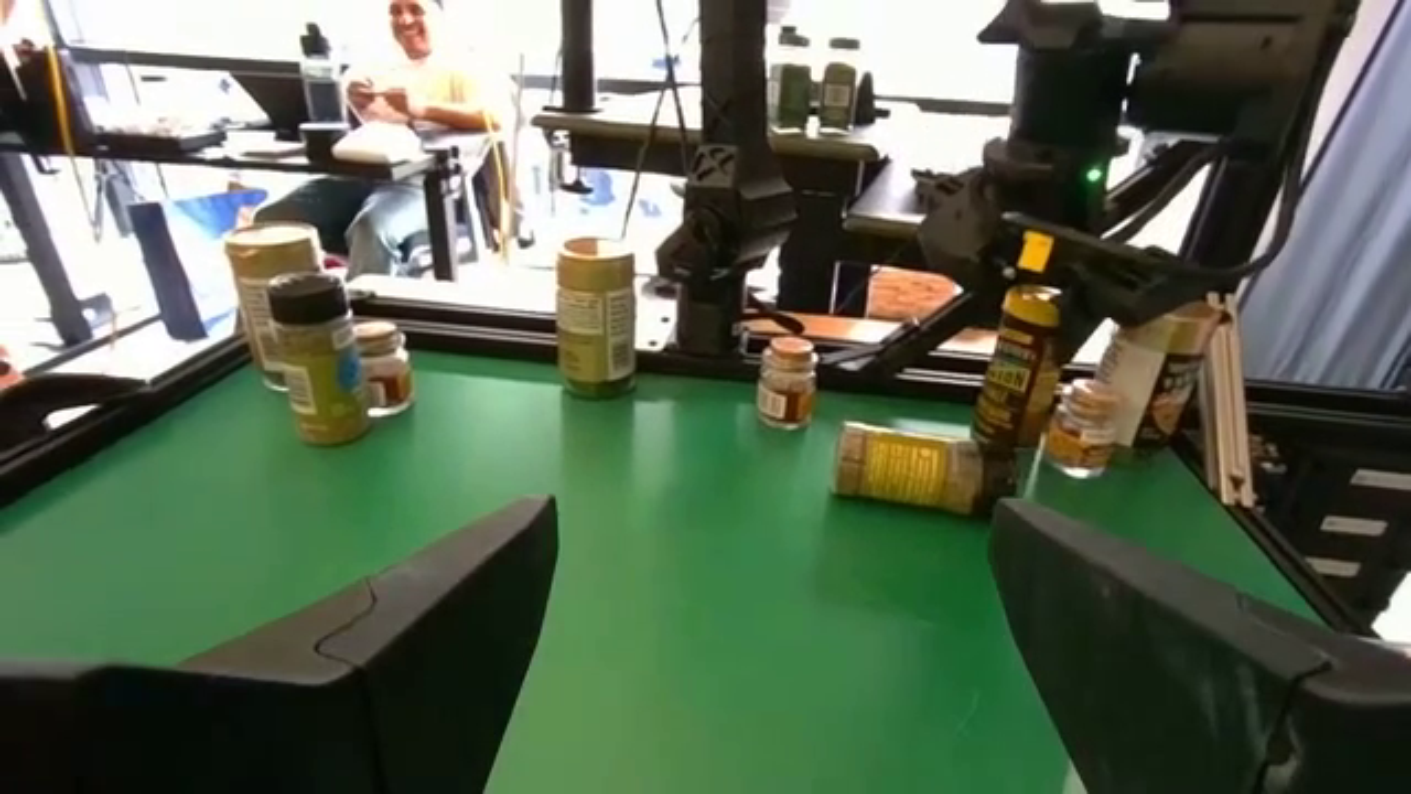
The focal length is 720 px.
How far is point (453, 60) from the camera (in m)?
2.275
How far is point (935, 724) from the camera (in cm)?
30.0
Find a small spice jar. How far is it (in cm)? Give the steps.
Position in the image: (384, 353)
Edges: (378, 322), (394, 413)
Span in the image = sqrt((394 - 378)**2 + (413 - 322)**2) = 92 px
Real span ~ 6.4 cm
Depth = focal length * real span / span in the image = 720 * 6.4 / 92 = 50.1 cm
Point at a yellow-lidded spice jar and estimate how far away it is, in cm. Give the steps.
Position in the image: (596, 261)
Edges: (595, 239), (595, 395)
Span in the image = 395 - 239 = 156 px
Real span ~ 11.4 cm
Depth = focal length * real span / span in the image = 720 * 11.4 / 156 = 52.6 cm
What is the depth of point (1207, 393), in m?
0.495
